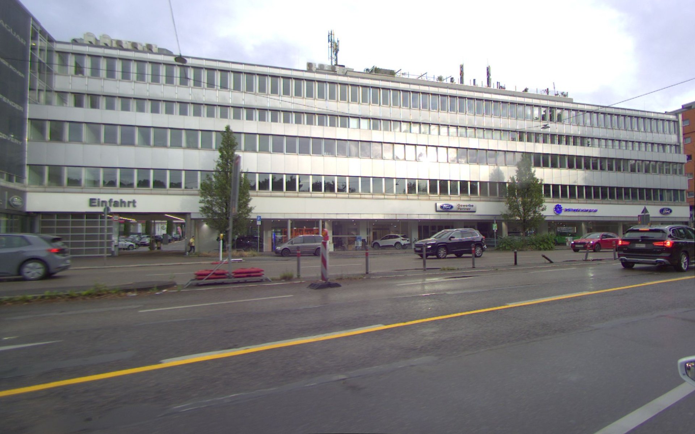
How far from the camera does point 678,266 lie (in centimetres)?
1314

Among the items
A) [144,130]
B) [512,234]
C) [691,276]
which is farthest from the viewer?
[512,234]

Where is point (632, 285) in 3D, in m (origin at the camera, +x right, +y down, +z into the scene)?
(7.11, 1.59, 8.97)

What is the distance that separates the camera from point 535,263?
14.5 m

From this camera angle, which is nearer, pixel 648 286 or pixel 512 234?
pixel 648 286

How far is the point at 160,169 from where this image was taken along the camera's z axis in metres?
34.5

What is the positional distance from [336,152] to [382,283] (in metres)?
27.3

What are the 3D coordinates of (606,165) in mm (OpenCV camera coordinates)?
(32548, -6666, 45177)

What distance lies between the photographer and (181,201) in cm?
3082

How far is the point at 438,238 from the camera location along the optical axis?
20316mm

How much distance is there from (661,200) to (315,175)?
46.1m

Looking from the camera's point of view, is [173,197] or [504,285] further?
[173,197]

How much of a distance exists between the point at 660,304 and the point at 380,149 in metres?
31.1

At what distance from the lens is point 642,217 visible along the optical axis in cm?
4154

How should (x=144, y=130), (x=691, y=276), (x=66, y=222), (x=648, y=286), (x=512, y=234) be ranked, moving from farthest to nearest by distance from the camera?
(x=512, y=234)
(x=144, y=130)
(x=66, y=222)
(x=691, y=276)
(x=648, y=286)

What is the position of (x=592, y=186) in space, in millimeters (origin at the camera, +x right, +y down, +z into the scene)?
(31824, -4229, 46773)

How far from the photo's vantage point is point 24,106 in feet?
91.4

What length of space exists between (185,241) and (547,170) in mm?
39822

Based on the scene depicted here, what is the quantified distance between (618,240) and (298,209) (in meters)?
25.2

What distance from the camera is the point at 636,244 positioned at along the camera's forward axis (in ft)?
42.0

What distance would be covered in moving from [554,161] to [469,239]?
122 feet

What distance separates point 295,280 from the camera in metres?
9.80
